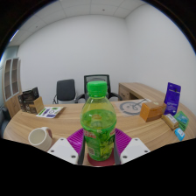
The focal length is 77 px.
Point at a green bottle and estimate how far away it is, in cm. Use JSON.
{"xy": [99, 122], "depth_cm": 9.7}
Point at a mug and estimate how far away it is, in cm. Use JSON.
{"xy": [40, 136], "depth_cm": 16.3}
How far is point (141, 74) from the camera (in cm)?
123.1
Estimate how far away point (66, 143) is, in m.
0.08
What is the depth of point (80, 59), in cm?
137.6
